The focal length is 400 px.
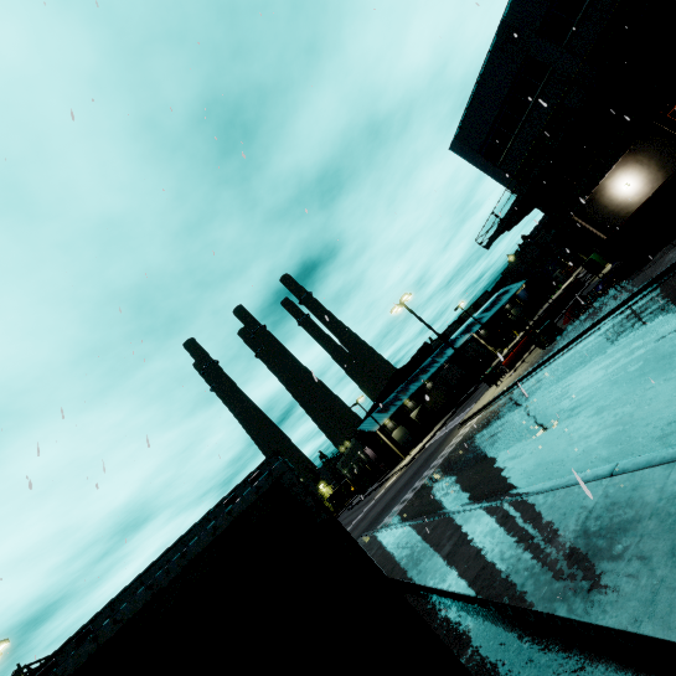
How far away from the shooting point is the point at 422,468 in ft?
107

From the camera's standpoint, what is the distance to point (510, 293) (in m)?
80.1

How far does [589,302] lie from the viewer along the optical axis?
80.6 feet

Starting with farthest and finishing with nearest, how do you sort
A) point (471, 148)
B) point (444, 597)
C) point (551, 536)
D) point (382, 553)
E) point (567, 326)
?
1. point (471, 148)
2. point (567, 326)
3. point (382, 553)
4. point (444, 597)
5. point (551, 536)

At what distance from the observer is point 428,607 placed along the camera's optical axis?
10072mm

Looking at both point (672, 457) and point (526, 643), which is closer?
point (672, 457)

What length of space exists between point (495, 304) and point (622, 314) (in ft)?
220

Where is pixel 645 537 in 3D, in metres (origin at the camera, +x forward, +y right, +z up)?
(4.86, 3.67, -2.37)

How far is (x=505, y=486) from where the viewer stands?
1164 cm

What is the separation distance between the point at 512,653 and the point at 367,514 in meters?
37.2

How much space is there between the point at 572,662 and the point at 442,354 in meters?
63.3

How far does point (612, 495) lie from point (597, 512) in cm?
35

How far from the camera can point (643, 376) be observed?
31.4 feet

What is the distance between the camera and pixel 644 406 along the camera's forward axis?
829 cm

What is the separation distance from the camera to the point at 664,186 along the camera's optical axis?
1580cm

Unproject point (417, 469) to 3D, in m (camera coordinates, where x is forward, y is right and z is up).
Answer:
(35.06, 6.96, -11.40)

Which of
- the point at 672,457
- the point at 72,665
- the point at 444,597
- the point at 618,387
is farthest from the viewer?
the point at 618,387

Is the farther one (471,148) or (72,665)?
(471,148)

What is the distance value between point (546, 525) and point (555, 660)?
7.26ft

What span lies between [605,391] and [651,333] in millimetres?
2445

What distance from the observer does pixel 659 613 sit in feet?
12.9

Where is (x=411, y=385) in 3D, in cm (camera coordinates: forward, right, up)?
(6325, 1166, -739)

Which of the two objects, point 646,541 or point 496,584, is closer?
point 646,541
